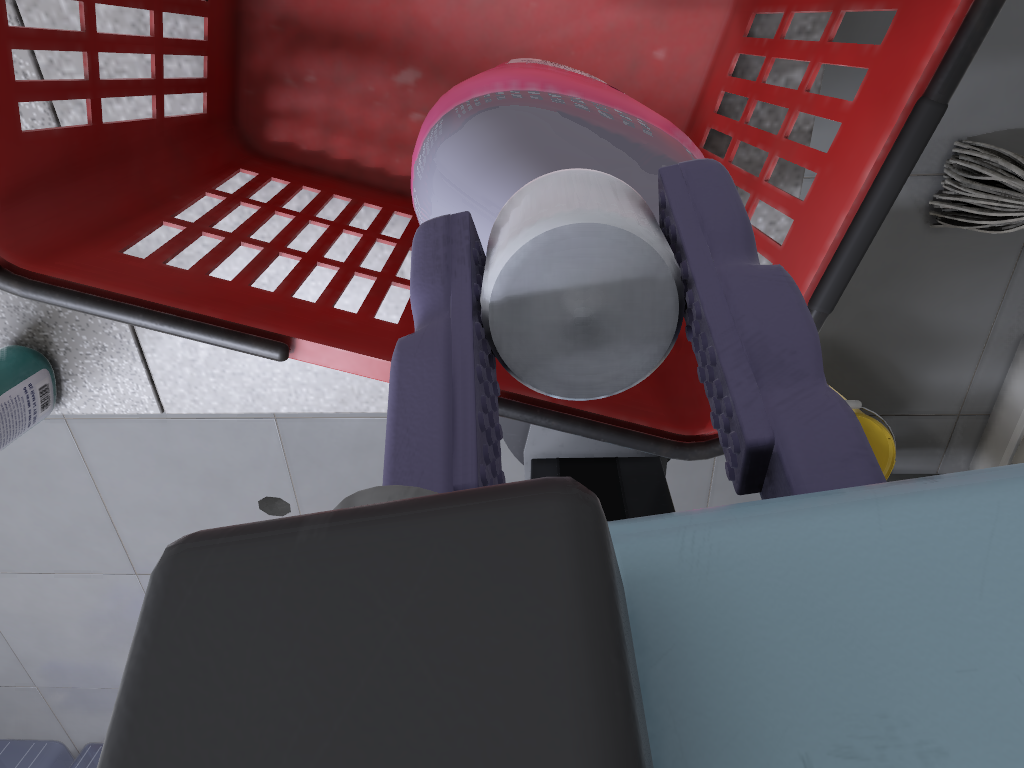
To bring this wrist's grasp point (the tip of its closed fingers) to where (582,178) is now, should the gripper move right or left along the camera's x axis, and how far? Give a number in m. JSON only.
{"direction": "right", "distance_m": 0.018}

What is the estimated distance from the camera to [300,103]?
473mm

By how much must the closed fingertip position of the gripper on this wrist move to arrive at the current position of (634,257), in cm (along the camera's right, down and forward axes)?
(2.4, 0.8, -2.5)

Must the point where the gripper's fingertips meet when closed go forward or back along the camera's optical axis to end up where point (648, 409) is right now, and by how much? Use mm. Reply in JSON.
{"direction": "forward", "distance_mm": 232}

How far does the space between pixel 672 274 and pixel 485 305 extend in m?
0.029

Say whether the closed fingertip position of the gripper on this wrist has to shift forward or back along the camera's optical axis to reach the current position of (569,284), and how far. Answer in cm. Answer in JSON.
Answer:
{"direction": "back", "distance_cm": 2.2}

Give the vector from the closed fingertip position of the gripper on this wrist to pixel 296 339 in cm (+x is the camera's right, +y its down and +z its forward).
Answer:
(-10.8, 0.4, 20.4)

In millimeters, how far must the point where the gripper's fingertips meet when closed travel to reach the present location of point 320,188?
405

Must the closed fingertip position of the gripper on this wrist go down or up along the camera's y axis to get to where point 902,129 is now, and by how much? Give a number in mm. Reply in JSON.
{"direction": "up", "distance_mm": 80}

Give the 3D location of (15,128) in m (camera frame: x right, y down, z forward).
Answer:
(-0.249, -0.128, 0.305)

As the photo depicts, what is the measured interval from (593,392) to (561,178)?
0.127 ft

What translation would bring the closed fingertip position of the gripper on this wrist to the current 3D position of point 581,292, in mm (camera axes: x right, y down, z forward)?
(16, 13, -22)

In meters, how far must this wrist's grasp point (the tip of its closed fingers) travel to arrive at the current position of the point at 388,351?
0.222

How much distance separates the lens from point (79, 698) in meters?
2.346

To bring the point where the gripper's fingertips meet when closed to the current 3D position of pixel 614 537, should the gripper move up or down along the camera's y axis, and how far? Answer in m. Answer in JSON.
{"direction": "down", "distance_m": 0.042}

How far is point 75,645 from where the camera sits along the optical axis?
2188mm

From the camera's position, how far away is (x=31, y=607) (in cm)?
209.9

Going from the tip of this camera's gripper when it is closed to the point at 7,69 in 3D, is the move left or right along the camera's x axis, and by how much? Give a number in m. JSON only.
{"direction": "left", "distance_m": 0.237}

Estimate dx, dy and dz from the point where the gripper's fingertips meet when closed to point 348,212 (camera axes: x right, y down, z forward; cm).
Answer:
(-11.6, -10.0, 33.6)

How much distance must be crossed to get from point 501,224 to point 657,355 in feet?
0.116
